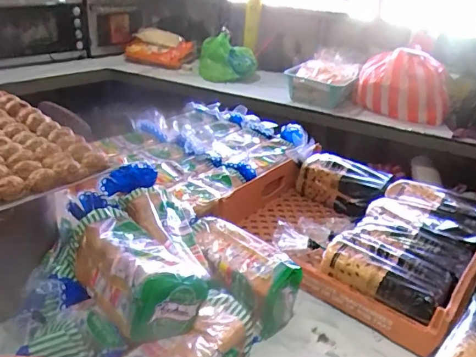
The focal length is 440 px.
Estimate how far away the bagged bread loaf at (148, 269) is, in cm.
76.5
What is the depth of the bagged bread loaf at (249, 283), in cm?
90.6
